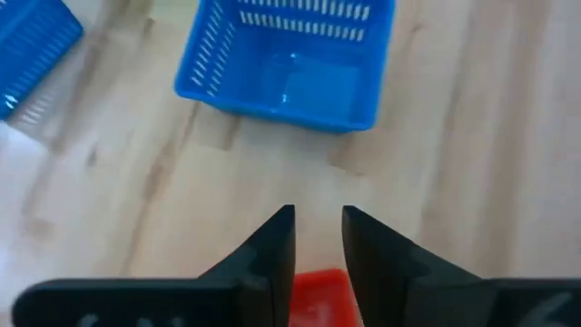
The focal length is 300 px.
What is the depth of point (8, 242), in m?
0.271
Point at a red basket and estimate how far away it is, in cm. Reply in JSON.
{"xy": [321, 303], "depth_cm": 22.7}
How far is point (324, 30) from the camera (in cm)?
26.4
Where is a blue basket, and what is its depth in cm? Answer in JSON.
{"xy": [283, 62], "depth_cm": 27.9}
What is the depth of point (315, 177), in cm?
26.2
